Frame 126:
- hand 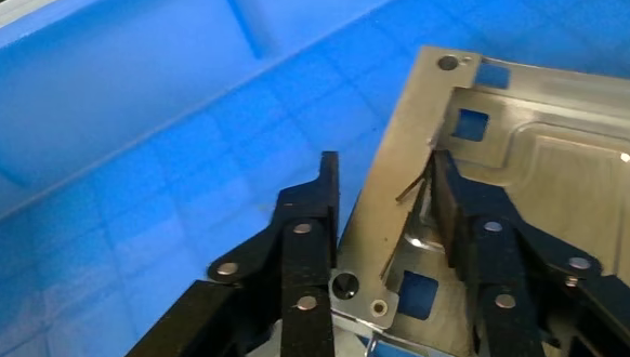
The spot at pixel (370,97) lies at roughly 233 mm from the camera.
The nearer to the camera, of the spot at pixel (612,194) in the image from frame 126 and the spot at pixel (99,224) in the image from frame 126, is the spot at pixel (612,194) in the image from frame 126.
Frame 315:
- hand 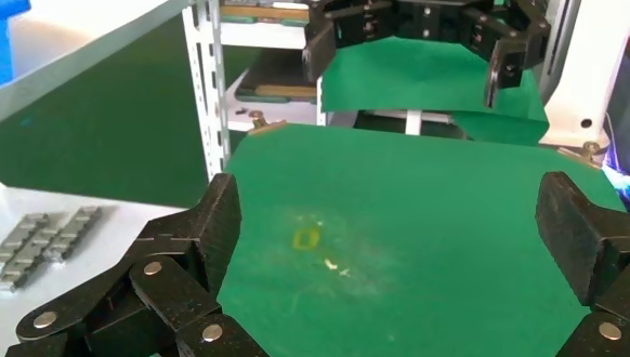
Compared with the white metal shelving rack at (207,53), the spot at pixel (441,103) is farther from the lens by 615 mm.
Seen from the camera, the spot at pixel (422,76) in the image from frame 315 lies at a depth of 1238 mm.
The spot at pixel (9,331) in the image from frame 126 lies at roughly 216 mm from the camera.
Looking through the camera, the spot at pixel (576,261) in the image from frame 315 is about 128 mm away.
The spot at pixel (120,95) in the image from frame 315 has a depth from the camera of 2482 mm.
